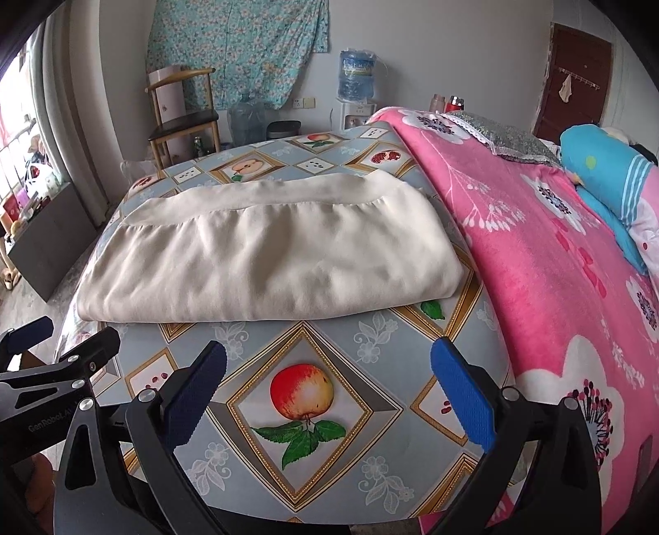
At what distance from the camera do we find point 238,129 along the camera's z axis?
5.073 ft

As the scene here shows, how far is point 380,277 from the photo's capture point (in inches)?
9.91

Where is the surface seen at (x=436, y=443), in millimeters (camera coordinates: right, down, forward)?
(98, 151, 173)

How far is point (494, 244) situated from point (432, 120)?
598mm

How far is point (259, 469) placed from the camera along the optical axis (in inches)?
6.27

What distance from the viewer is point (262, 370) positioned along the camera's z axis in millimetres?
223

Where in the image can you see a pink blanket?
(556, 255)

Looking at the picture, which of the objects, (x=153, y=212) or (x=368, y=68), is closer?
(x=153, y=212)

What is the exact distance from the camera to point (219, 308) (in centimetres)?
22.7

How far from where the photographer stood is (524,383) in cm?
20.8

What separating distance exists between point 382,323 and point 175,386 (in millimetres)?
219

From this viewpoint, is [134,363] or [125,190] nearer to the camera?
[134,363]

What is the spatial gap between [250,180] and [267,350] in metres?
0.348

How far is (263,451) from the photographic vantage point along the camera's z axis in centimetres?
17.1

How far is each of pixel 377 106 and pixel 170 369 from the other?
210.6 cm

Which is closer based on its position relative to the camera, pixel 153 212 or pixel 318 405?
pixel 318 405

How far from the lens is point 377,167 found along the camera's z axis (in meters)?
0.462

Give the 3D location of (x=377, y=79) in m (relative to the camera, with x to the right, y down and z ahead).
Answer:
(0.399, -1.479, 1.506)
